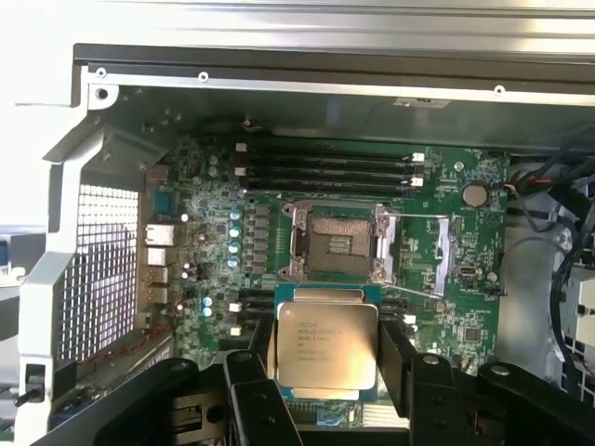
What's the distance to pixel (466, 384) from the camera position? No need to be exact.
about 100 millimeters
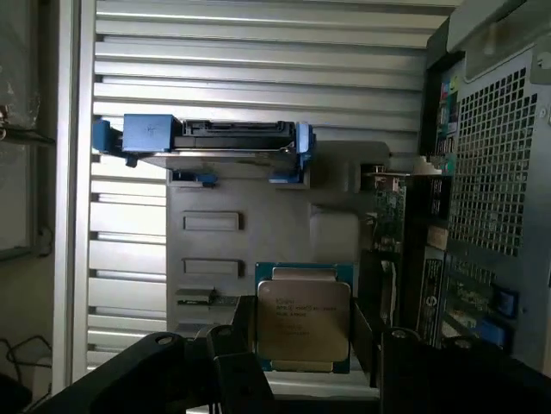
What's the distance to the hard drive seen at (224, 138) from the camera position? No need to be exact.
about 182 millimeters
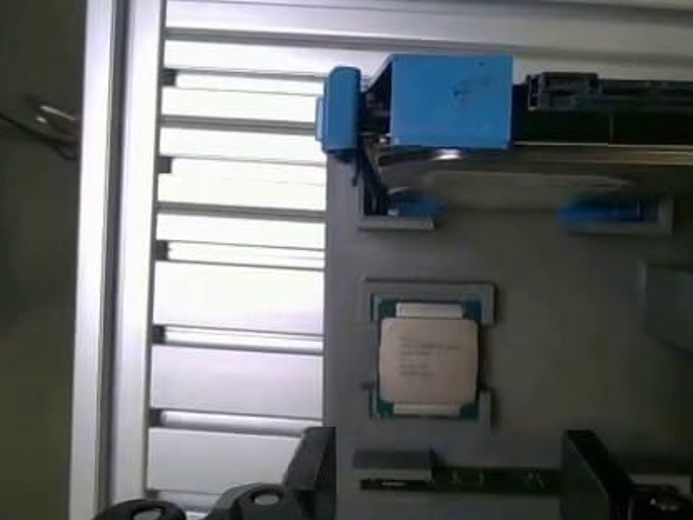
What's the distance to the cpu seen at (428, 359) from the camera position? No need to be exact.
about 282 millimeters
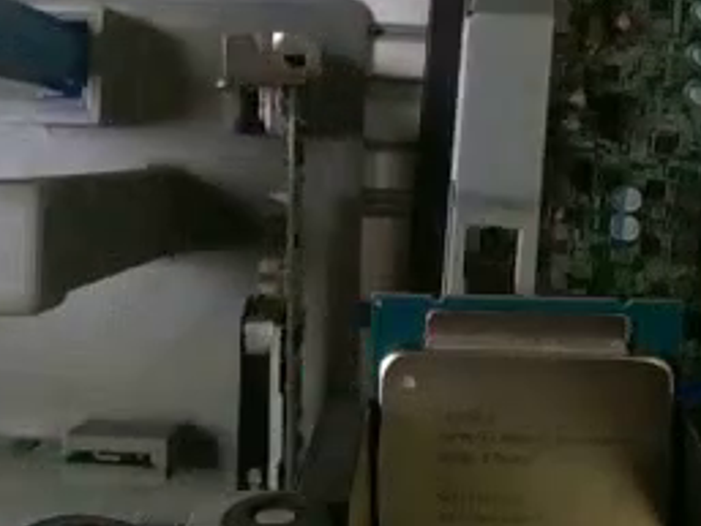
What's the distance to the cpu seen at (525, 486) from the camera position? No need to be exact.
about 141 millimeters
